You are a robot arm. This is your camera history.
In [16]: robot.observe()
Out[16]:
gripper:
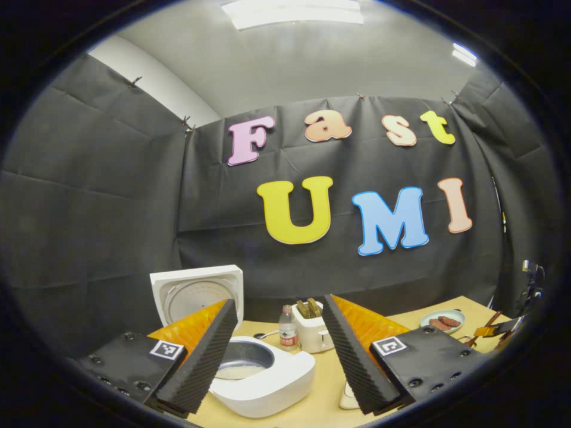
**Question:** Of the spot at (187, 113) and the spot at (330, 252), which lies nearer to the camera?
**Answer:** The spot at (330, 252)

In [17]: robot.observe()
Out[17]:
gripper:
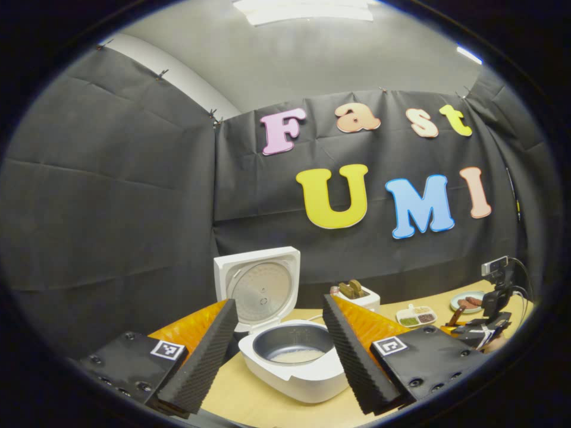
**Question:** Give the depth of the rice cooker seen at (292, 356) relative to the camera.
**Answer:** 42.9 cm

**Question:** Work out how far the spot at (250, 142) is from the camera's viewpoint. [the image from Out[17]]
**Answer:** 114.4 cm

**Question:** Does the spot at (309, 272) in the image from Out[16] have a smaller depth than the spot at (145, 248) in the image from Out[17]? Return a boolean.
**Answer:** False

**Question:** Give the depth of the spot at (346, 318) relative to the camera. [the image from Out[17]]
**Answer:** 10.5 cm

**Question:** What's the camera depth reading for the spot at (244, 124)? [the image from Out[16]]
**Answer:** 110.1 cm

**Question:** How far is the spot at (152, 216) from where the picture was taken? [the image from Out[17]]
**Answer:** 67.1 cm

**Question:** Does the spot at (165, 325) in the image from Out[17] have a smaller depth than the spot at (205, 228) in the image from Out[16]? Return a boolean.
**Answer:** True

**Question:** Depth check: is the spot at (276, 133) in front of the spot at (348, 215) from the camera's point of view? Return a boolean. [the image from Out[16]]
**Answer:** False

